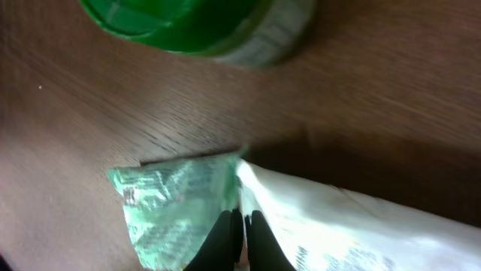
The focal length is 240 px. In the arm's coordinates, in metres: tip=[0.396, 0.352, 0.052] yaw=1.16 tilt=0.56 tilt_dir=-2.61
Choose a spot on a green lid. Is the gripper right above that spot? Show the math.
Green lid: at (179, 25)
Where the gripper would land: (271, 193)
Offset right in the image ≈ -0.005 m
Offset up in the image ≈ 0.067 m
Image right, in the arm's axes = (cos(yaw), sin(yaw)) = (cos(1.16), sin(1.16)) = (0.399, 0.917)
Image up, in the arm's axes = (-sin(yaw), cos(yaw)) = (-0.917, 0.399)
Move = offset right × image right + offset up × image up = -0.005 × (0.399, 0.917) + 0.067 × (-0.917, 0.399) = (-0.063, 0.022) m
New position = tip + move = (0.396, 0.352) + (-0.063, 0.022) = (0.333, 0.374) m
Distance to move = √((-0.063)² + 0.022²) = 0.067 m
Lined up (within 0.02 m)? 0.067 ≥ 0.02, so no
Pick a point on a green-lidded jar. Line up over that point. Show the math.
Green-lidded jar: at (239, 32)
Where the gripper would land: (271, 193)
Offset right in the image ≈ 0.002 m
Offset up in the image ≈ 0.070 m
Image right, in the arm's axes = (cos(yaw), sin(yaw)) = (cos(1.16), sin(1.16)) = (0.399, 0.917)
Image up, in the arm's axes = (-sin(yaw), cos(yaw)) = (-0.917, 0.399)
Move = offset right × image right + offset up × image up = 0.002 × (0.399, 0.917) + 0.070 × (-0.917, 0.399) = (-0.063, 0.030) m
New position = tip + move = (0.396, 0.352) + (-0.063, 0.030) = (0.333, 0.382) m
Distance to move = √((-0.063)² + 0.030²) = 0.070 m
Lined up already (within 0.02 m)? 0.070 ≥ 0.02, so no
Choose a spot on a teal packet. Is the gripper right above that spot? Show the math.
Teal packet: at (179, 192)
Where the gripper would land: (271, 193)
Offset right in the image ≈ -0.066 m
Offset up in the image ≈ -0.012 m
Image right, in the arm's axes = (cos(yaw), sin(yaw)) = (cos(1.16), sin(1.16)) = (0.399, 0.917)
Image up, in the arm's axes = (-sin(yaw), cos(yaw)) = (-0.917, 0.399)
Move = offset right × image right + offset up × image up = -0.066 × (0.399, 0.917) + (-0.012) × (-0.917, 0.399) = (-0.015, -0.065) m
New position = tip + move = (0.396, 0.352) + (-0.015, -0.065) = (0.381, 0.287) m
Distance to move = √((-0.015)² + (-0.065)²) = 0.067 m
Lined up (within 0.02 m)? 0.067 ≥ 0.02, so no
